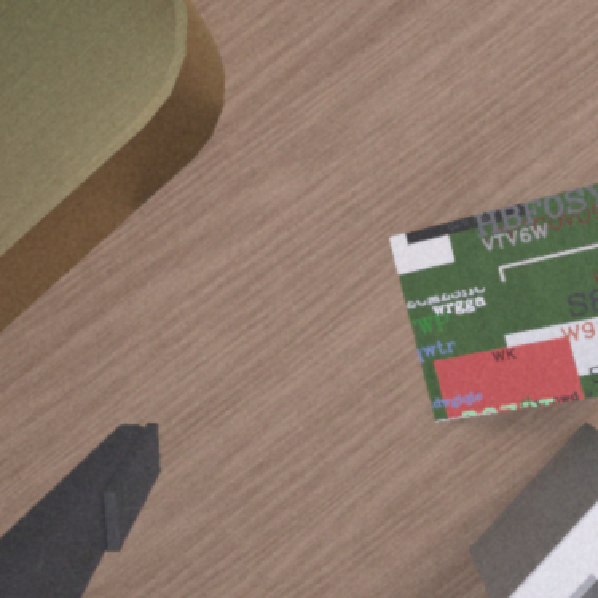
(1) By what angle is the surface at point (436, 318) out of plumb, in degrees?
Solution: 70°
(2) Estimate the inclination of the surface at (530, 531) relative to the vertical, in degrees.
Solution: 0°
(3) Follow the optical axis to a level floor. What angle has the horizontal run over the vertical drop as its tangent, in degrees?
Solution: 5°
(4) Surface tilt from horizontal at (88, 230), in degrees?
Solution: 90°
